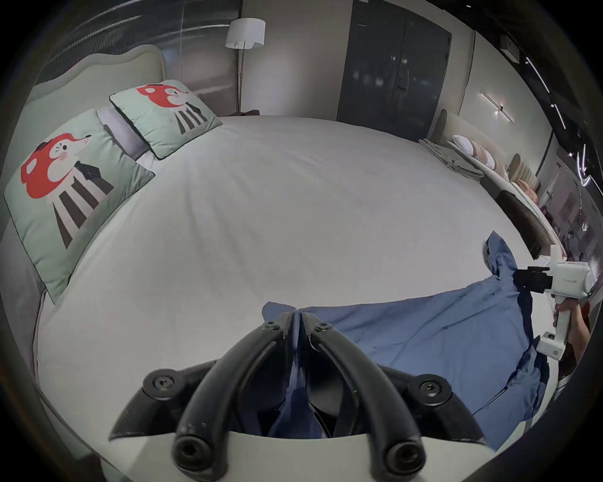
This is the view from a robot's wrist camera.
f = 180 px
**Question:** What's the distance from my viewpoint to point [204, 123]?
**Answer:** 572 millimeters

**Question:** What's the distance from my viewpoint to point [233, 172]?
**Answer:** 364 millimeters

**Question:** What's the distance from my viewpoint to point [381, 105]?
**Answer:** 1814 millimeters

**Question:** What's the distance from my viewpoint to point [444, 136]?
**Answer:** 1702 millimeters

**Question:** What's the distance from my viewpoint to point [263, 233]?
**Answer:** 252 millimeters

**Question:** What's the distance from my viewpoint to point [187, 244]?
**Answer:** 226 millimeters

